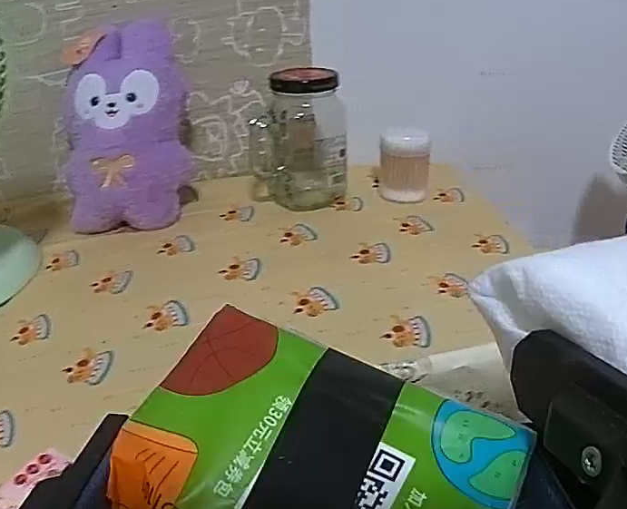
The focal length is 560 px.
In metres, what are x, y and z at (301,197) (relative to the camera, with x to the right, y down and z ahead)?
(-0.013, -0.061, 0.600)

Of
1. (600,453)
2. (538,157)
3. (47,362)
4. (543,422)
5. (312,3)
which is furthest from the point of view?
(538,157)

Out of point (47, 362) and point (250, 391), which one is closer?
point (250, 391)

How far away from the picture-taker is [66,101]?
1.818 feet

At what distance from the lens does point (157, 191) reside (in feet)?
1.843

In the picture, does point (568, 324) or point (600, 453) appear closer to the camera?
point (600, 453)

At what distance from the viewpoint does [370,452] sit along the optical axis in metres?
0.096

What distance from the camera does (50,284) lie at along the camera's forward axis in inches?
19.17

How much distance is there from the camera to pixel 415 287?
1.526 ft

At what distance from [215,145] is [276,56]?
0.434 feet

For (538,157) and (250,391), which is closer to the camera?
(250,391)

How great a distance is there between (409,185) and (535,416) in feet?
1.723

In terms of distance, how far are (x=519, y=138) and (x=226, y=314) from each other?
735 millimetres

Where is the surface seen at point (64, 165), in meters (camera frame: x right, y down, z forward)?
(-0.307, -0.112, 0.639)

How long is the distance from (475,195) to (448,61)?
7.54 inches

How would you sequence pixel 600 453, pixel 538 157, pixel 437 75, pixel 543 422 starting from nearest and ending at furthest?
pixel 600 453 → pixel 543 422 → pixel 437 75 → pixel 538 157

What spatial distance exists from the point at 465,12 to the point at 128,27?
41.7 cm

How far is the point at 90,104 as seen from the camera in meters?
0.538

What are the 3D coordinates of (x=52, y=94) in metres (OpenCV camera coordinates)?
(-0.310, -0.192, 0.595)

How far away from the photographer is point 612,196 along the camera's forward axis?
2.788ft

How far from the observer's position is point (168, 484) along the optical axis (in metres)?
0.091

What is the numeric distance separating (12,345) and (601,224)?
884mm

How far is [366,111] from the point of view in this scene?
69.6 cm
